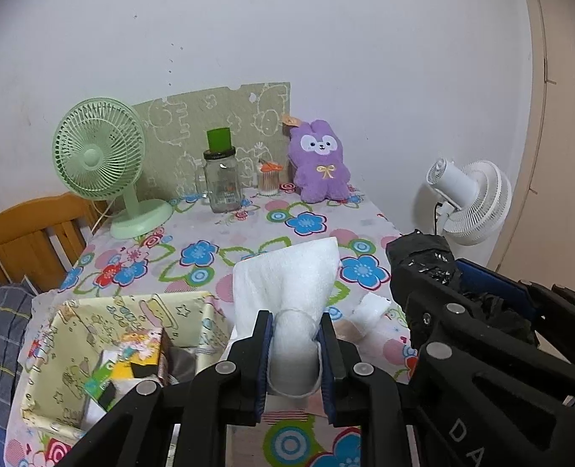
Question: is the flowered table @ (245, 243) nearer to camera compared to the point @ (288, 290)
Answer: No.

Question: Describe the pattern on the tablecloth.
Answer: Colourful flowers and round shapes

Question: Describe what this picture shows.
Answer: A black gripper holds something white above a table with a floral cover, where there are two fans, a purple stuffed toy, a glass jar with a green top and an open box of items.

Question: How far away from the viewer does point (142, 87) sit? (Unit: meters)
Answer: Approx. 0.514 m.

Question: Compute the norm of the vector from the flowered table @ (245, 243) to point (277, 31). (Unit: meters)
Answer: Approx. 0.536 m.

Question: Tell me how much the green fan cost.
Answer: Can't tell from the photo

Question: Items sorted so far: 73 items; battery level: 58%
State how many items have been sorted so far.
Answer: So far, 73 items have been sorted.

